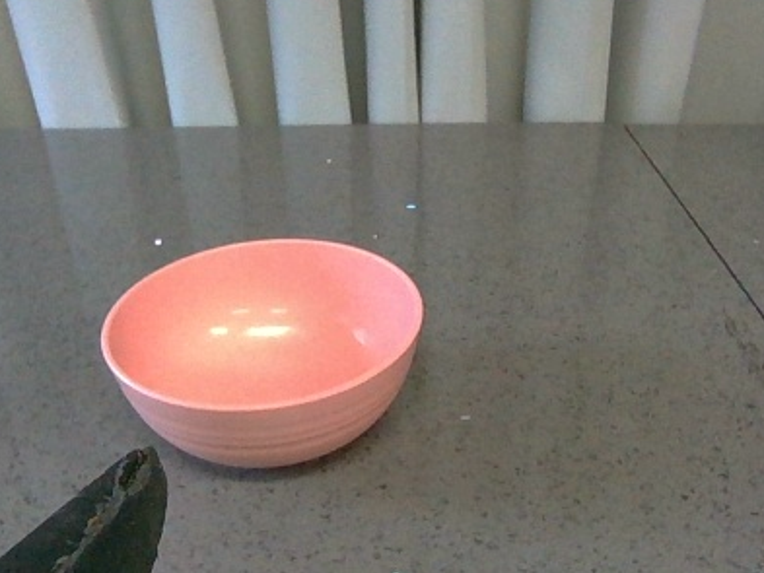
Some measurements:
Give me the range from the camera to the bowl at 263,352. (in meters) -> Around 0.389 meters.
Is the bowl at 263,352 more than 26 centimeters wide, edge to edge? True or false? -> False
